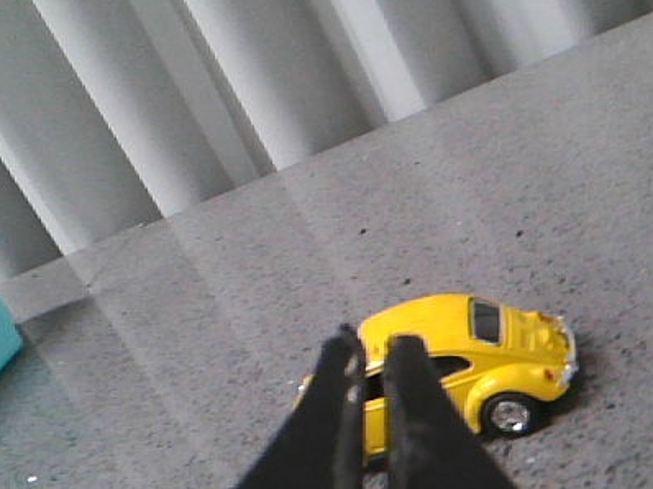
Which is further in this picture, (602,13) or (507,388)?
(602,13)

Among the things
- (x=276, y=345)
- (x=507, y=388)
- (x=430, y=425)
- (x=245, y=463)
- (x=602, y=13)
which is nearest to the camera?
(x=430, y=425)

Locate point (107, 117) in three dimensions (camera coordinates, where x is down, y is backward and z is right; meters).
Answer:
(-0.113, -0.716, -0.194)

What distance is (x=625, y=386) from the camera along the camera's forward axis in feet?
0.85

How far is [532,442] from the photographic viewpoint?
0.26m

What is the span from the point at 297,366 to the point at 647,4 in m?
0.43

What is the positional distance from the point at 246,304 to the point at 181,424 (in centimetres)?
10.4

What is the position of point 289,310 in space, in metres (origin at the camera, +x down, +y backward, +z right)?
(0.035, -0.438, -0.020)

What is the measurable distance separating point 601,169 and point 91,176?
0.51 meters

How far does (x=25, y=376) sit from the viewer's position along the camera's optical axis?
548 millimetres

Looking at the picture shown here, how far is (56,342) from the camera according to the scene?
58.0cm

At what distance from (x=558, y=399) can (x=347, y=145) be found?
1.430 ft

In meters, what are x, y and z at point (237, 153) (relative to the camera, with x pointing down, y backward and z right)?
(-0.084, -0.738, -0.082)

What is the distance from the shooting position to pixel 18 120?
28.82 inches

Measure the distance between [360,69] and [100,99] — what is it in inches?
9.00

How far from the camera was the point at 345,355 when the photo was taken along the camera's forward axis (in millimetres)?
103

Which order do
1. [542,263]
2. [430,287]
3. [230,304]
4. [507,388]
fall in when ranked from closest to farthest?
[507,388] < [542,263] < [430,287] < [230,304]

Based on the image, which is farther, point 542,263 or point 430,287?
point 430,287

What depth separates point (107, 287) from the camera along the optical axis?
642 millimetres

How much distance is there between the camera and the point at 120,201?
77.3cm

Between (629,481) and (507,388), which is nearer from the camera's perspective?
(629,481)

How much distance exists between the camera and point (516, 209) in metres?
0.41

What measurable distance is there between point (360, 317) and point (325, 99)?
0.34 metres
